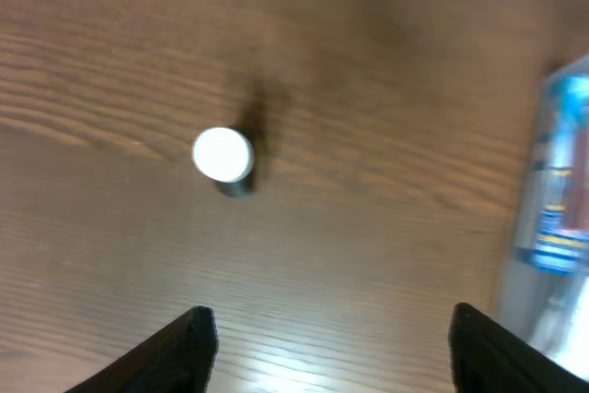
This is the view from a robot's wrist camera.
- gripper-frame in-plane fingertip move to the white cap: left 5.4 centimetres; up 0.8 centimetres
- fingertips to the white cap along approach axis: 11.7 centimetres
